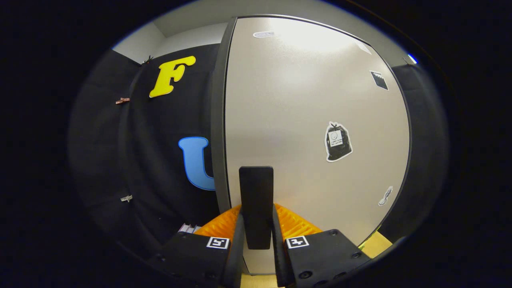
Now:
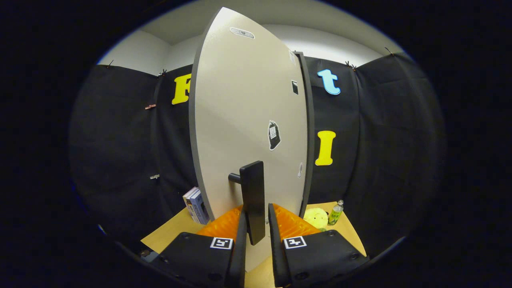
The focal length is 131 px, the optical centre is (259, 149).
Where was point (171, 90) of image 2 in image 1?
[151, 79]
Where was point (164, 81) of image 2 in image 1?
[147, 69]
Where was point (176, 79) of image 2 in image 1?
[161, 65]
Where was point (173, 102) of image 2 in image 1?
[150, 95]
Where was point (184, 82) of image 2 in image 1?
[171, 68]
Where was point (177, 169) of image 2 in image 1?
[153, 186]
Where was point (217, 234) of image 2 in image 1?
on the gripper
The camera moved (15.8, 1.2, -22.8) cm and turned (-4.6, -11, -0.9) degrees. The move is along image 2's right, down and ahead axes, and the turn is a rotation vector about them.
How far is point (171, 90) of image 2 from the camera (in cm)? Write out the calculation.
Match in image 1: (151, 79)
Lens distortion: too large to triangulate
Estimated depth ≈ 81.9 cm
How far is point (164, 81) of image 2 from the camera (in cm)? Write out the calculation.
Match in image 1: (147, 69)
Lens distortion: too large to triangulate
Estimated depth ≈ 80.7 cm
